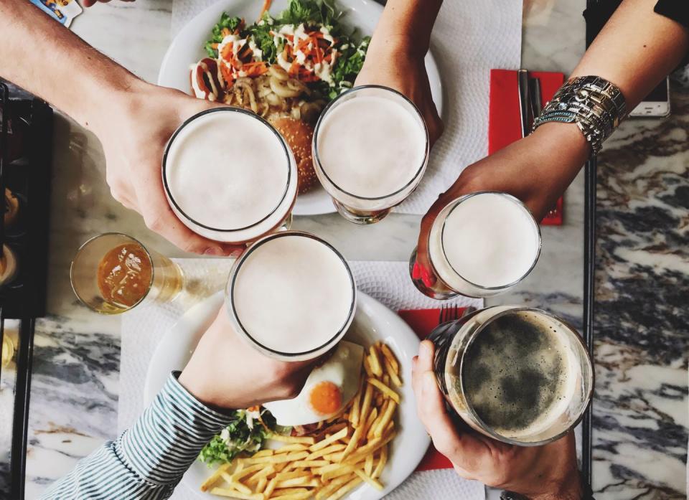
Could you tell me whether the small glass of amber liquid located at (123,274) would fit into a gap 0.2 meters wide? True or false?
true
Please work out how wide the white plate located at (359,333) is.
0.253 meters
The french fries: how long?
0.196 meters
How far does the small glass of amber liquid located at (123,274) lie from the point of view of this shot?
0.666 meters
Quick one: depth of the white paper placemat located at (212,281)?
0.685 meters
